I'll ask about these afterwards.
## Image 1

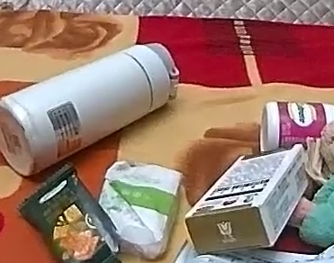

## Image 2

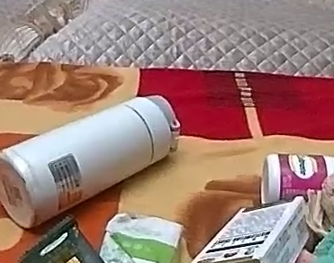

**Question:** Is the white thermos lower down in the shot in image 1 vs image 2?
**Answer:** No.

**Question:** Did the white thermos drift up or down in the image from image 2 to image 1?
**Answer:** Up.

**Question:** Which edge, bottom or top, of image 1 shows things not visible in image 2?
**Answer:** Bottom.

